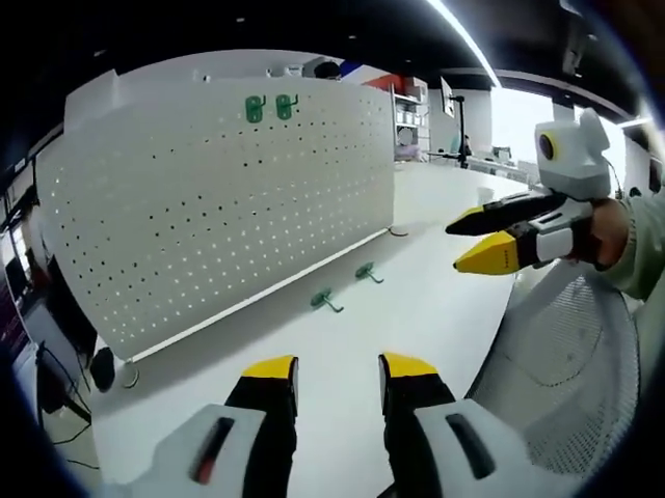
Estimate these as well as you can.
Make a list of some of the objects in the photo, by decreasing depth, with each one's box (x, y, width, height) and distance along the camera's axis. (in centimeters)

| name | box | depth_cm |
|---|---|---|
| black tripod | [435, 95, 34, 74] | 180.7 |
| white cup | [477, 187, 18, 18] | 67.6 |
| green hook | [355, 261, 29, 23] | 41.4 |
| green hook | [311, 288, 33, 25] | 35.7 |
| green hook | [275, 94, 24, 26] | 28.1 |
| green hook | [245, 95, 21, 28] | 25.3 |

